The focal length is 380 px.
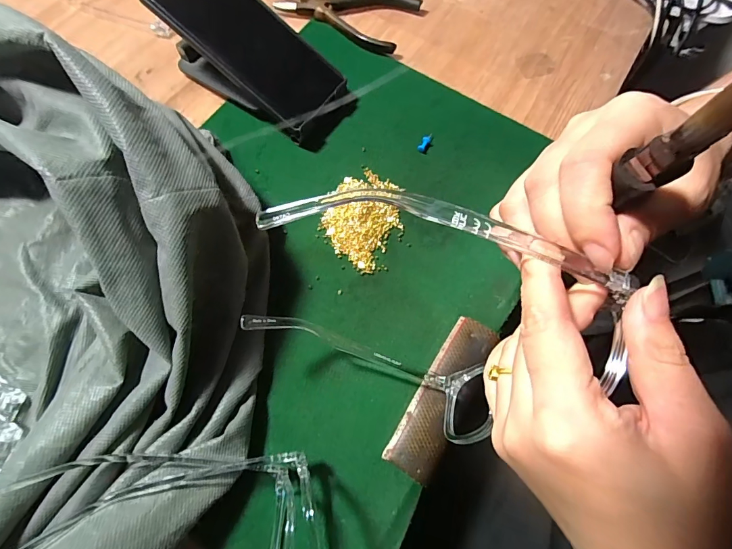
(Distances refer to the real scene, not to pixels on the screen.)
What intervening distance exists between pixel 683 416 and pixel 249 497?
0.780 feet

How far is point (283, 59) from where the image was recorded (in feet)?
1.10

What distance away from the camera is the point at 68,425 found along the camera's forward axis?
0.21 meters

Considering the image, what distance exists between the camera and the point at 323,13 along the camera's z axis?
0.39 metres

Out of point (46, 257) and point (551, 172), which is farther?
point (46, 257)

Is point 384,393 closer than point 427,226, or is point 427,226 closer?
point 384,393

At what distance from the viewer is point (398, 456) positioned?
255 millimetres

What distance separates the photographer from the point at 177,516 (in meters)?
0.21

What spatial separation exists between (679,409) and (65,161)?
0.924 ft

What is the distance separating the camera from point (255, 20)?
1.071 ft

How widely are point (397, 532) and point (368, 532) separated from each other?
19mm

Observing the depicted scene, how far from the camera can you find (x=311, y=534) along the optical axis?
0.790ft

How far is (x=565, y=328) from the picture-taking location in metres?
0.13

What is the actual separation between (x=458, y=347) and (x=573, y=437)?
0.541 ft

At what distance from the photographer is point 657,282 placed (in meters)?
0.14

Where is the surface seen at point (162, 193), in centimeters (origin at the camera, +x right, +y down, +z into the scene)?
(-10.8, -4.3, 20.1)

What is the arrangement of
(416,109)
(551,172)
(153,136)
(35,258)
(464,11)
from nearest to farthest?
(551,172) < (153,136) < (35,258) < (416,109) < (464,11)

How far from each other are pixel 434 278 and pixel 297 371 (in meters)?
0.13

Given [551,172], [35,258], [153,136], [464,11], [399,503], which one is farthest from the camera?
[464,11]

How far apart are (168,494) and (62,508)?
0.05 metres

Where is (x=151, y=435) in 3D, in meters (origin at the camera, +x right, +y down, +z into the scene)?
(-0.126, 0.094, 0.221)

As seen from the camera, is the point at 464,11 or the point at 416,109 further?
the point at 464,11

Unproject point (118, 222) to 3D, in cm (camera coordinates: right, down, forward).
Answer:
(-13.3, -2.8, 20.3)
